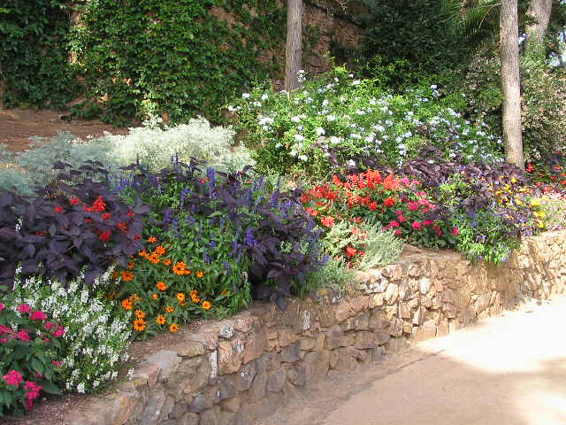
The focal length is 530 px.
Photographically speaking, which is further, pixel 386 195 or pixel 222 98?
pixel 222 98

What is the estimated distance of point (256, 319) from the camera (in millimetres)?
3291

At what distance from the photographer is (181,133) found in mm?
5441

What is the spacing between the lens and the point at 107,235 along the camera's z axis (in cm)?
282

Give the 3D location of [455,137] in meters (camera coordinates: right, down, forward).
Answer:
(2.38, -1.03, 7.29)

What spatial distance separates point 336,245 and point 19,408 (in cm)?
281

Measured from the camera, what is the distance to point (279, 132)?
6363 millimetres

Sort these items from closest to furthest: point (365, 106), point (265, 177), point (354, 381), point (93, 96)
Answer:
1. point (354, 381)
2. point (265, 177)
3. point (365, 106)
4. point (93, 96)

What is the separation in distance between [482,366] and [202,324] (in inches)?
95.5

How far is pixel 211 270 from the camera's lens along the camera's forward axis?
313 centimetres

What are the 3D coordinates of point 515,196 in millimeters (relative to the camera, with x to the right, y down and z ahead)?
(2828, -199, 6410)

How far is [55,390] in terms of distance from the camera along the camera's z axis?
2.20 meters

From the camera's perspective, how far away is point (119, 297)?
2.99 metres

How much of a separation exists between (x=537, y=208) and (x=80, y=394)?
235 inches

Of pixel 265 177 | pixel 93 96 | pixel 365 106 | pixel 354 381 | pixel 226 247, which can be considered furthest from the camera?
pixel 93 96

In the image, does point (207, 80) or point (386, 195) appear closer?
point (386, 195)

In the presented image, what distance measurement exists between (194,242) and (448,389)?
2.14 meters

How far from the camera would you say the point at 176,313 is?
300 cm

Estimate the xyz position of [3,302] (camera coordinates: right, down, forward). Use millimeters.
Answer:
(-1275, 409, 2396)

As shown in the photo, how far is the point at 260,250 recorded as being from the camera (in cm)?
326

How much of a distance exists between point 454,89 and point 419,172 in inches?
173

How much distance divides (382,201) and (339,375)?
1971mm

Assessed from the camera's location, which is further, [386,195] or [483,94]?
[483,94]
